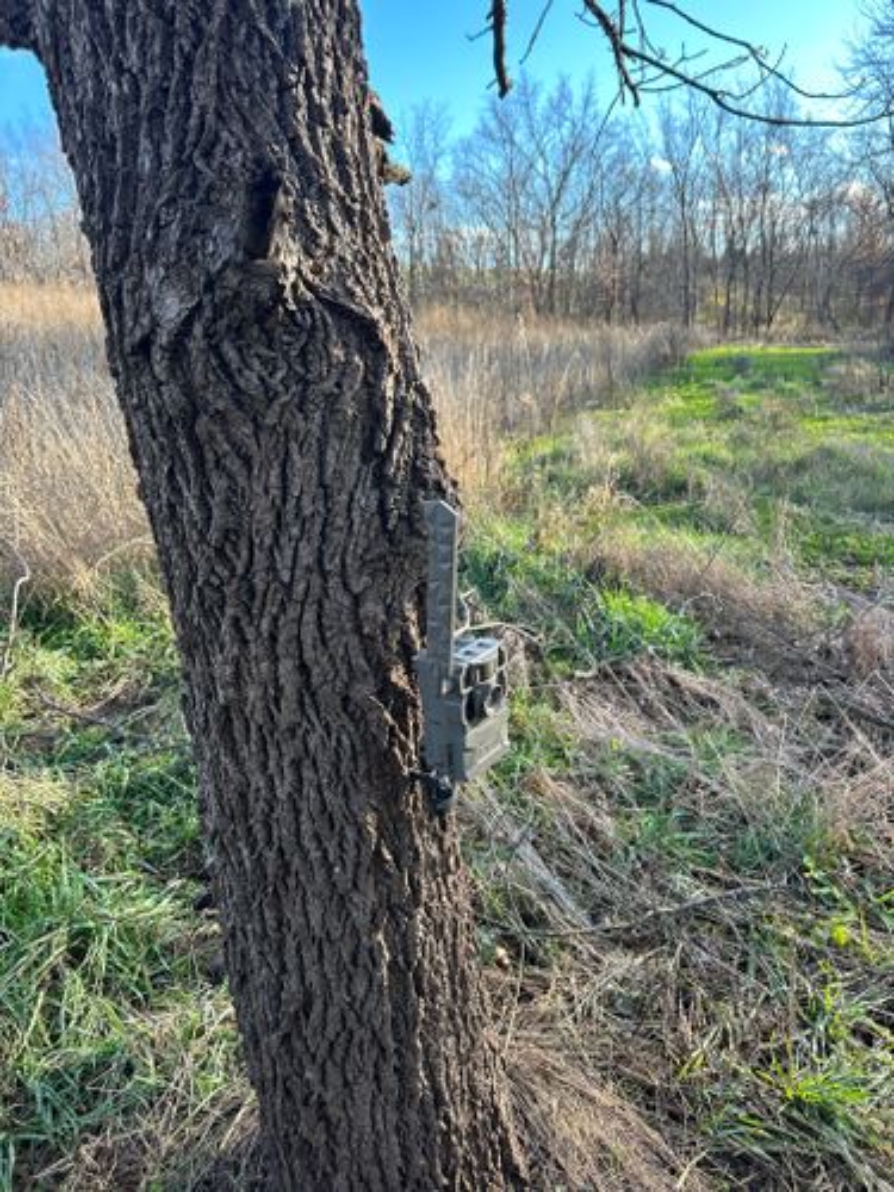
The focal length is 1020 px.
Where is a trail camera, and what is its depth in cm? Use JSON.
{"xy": [456, 673], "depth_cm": 73.5}
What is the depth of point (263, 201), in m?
0.692
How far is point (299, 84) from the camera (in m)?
0.699
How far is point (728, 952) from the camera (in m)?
1.086
